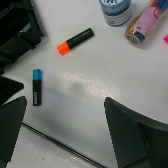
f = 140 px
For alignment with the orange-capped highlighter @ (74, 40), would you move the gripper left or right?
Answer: Right.
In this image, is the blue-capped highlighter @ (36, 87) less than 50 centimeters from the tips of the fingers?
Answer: Yes.
